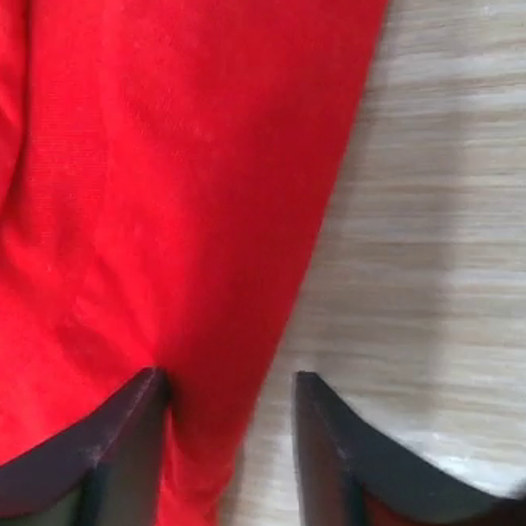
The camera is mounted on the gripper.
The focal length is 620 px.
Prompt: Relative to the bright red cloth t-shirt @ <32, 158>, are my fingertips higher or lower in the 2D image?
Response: lower

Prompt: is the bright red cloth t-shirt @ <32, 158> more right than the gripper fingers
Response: no

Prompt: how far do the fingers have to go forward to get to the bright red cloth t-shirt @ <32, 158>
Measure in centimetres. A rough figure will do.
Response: ~5 cm

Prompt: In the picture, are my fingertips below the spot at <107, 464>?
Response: no

